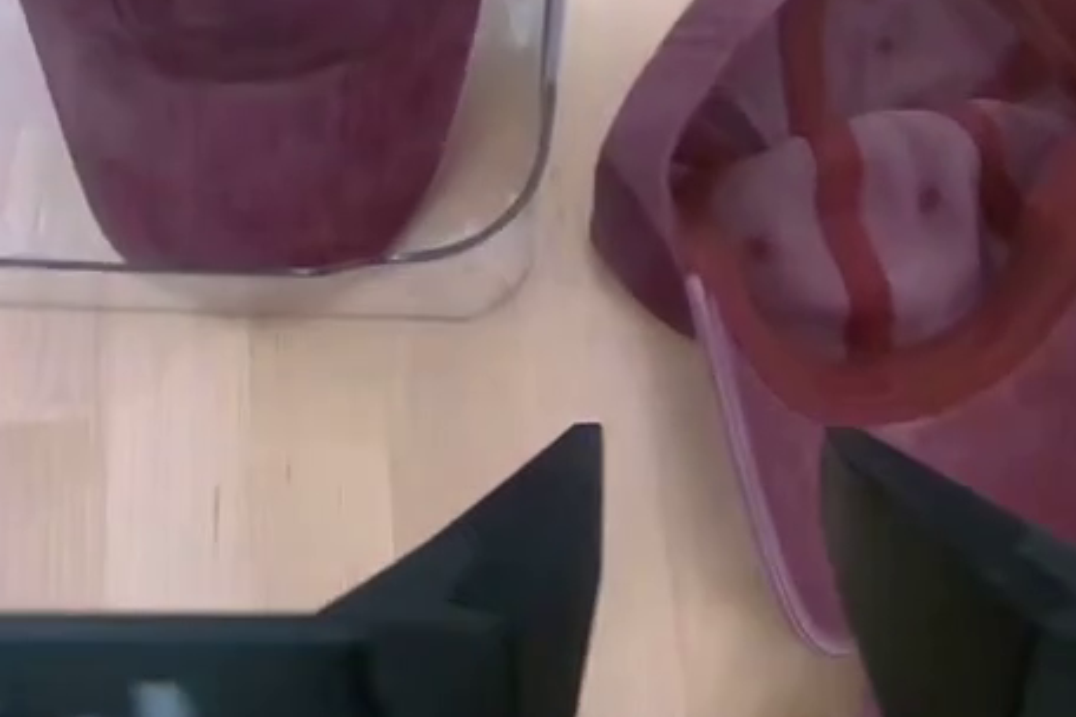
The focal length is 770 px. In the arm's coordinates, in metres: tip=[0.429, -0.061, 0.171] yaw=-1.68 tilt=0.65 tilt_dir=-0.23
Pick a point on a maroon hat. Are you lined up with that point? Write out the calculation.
Maroon hat: pixel (251, 41)
Where the gripper would land, going straight down: (613, 531)
Offset right in the picture: about -0.106 m
Offset up in the picture: about 0.120 m
Picture right, in the arm's axes = (cos(yaw), sin(yaw)) = (cos(-1.68), sin(-1.68)) = (-0.109, -0.994)
Picture up, in the arm's axes = (-sin(yaw), cos(yaw)) = (0.994, -0.109)
Move = offset right * picture right + offset up * picture up = -0.106 * (-0.109, -0.994) + 0.120 * (0.994, -0.109) = (0.131, 0.092) m
New position = tip + move = (0.429, -0.061) + (0.131, 0.092) = (0.560, 0.031) m
Length of the move = sqrt(0.131^2 + 0.092^2) = 0.160 m
Lined up (within 0.02 m)? 0.160 >= 0.02, so no
